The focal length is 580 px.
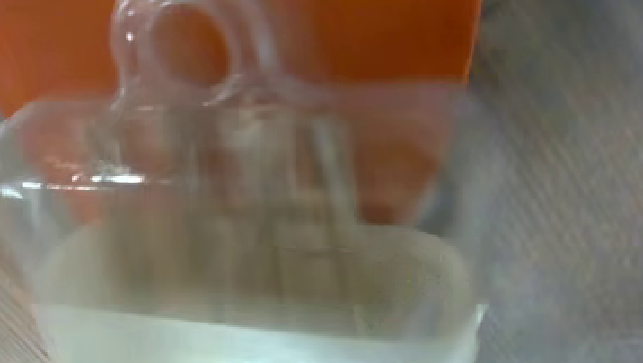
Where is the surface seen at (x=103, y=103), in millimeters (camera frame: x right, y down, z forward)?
(-45, -16, 117)

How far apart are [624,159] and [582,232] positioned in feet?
0.05

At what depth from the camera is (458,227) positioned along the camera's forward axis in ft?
0.42

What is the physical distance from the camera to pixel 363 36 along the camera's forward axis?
11.4 centimetres

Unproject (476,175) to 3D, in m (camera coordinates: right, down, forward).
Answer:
(0.031, -0.001, 0.123)

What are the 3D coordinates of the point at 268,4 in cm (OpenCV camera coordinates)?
(-1.0, -3.3, 11.0)

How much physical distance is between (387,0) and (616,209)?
0.06 metres

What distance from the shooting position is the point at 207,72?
112 mm

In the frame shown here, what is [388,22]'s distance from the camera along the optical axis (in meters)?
0.11

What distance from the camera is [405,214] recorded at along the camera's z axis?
12.2 centimetres

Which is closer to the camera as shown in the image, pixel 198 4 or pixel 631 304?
pixel 198 4

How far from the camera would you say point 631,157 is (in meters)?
0.12

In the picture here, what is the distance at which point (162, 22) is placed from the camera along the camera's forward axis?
0.363ft

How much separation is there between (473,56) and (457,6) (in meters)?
0.01

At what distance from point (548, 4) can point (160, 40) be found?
2.79 inches

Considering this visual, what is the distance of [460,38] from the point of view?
0.11m

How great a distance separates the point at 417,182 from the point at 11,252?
101 millimetres

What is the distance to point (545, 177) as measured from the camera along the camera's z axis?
124 millimetres
